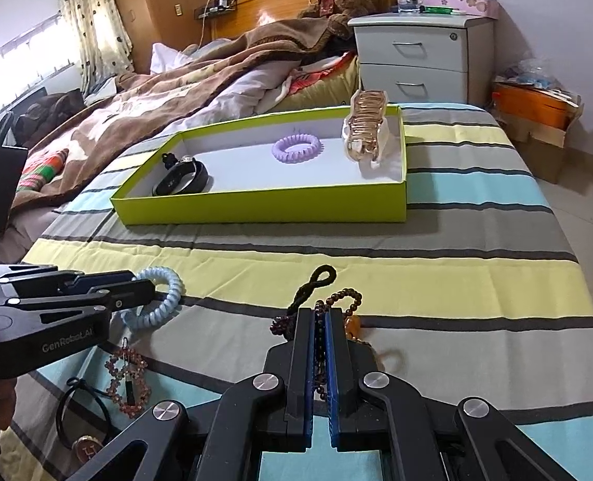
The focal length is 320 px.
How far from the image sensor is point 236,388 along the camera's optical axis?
7.4cm

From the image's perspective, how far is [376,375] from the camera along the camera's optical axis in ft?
0.255

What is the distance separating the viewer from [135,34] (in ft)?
6.394

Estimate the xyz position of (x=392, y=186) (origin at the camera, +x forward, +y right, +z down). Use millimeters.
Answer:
(199, 62, -35)

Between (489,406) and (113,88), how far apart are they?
280.2 cm

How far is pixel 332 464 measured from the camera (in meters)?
0.115

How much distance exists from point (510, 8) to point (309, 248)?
52.37 inches

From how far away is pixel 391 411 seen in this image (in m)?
0.064

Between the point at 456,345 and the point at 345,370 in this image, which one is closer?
the point at 345,370

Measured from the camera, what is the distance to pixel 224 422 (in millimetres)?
62

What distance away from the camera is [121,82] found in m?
1.944

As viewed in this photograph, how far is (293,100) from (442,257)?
860 mm

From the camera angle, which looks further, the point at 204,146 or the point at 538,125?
the point at 538,125

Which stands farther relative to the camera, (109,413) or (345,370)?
(109,413)

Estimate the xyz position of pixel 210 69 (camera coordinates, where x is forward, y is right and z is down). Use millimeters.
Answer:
(1117, -354, -680)

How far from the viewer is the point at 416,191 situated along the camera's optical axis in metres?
0.241

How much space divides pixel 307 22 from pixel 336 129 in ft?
3.402

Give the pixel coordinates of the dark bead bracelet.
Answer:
(337, 305)
